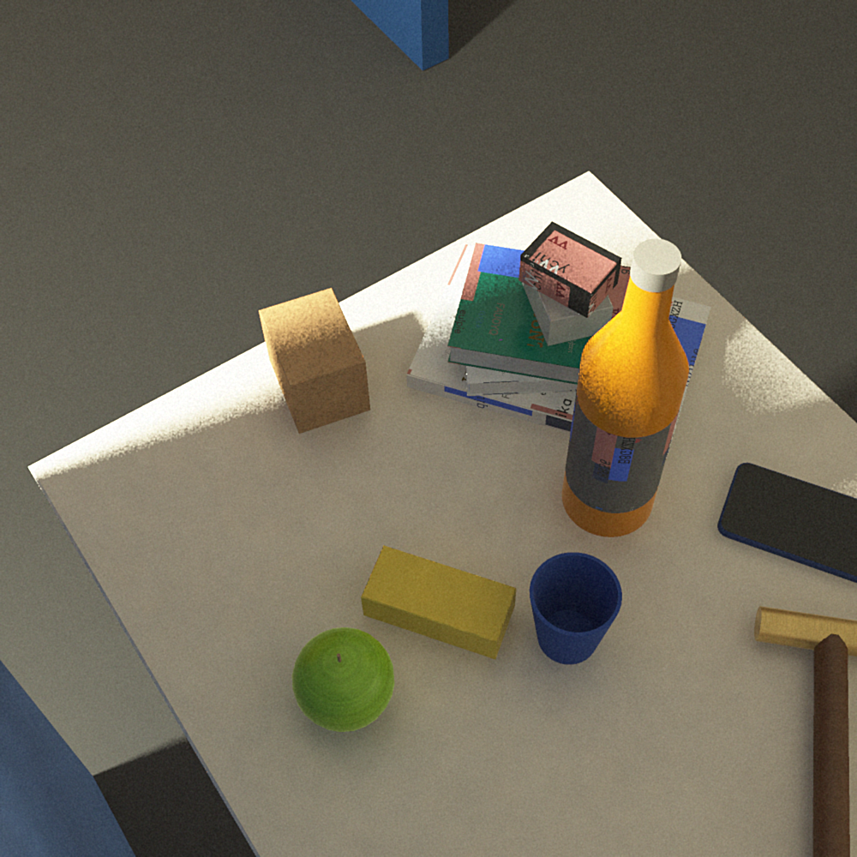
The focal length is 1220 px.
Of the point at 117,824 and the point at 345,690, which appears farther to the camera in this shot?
the point at 117,824

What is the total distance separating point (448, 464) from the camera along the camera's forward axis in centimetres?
103.9

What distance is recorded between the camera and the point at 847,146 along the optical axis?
2174 mm

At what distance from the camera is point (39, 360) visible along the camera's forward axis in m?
1.945

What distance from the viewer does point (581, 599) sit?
94.3 centimetres

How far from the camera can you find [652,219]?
2.086 meters

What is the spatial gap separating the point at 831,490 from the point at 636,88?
1433 mm

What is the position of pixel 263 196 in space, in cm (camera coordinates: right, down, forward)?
(-28.8, -40.5, 213.3)

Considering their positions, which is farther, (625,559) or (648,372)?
(625,559)

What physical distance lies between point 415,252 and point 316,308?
3.395 feet

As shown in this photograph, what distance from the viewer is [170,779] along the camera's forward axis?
157.0cm

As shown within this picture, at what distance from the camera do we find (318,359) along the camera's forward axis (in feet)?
3.319

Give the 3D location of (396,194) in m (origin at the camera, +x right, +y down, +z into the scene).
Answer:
(-0.056, -0.409, 2.130)

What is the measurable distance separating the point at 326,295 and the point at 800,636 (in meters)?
0.476

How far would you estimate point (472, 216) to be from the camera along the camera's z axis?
2098 mm

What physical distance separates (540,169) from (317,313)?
1.211 metres

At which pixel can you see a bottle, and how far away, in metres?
(627, 402), 0.840 metres

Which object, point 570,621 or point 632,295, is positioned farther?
point 570,621
